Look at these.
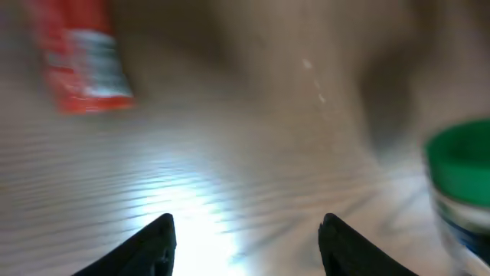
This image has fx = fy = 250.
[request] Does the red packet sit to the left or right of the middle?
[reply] left
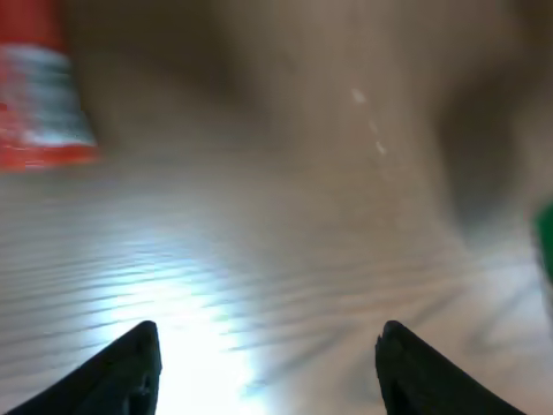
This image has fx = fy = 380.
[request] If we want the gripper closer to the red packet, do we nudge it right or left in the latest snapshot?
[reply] left
